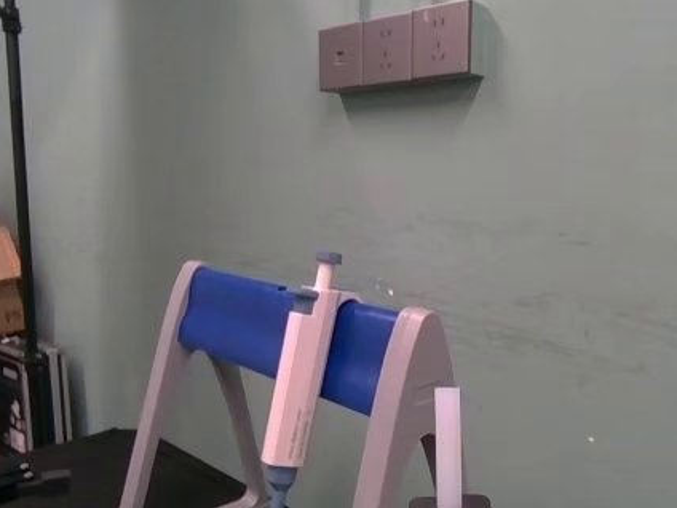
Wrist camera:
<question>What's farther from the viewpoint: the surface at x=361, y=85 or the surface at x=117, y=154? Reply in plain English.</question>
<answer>Between the surface at x=361, y=85 and the surface at x=117, y=154, the greater distance from the camera belongs to the surface at x=117, y=154.</answer>
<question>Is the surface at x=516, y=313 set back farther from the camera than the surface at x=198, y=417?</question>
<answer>no</answer>
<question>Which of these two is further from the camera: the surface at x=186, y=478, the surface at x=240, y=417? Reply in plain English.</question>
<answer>Of the pair the surface at x=186, y=478 and the surface at x=240, y=417, the one farther out is the surface at x=186, y=478.</answer>
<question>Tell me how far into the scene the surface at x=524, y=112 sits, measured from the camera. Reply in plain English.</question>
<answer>From where the picture was taken, the surface at x=524, y=112 is about 737 mm away.</answer>
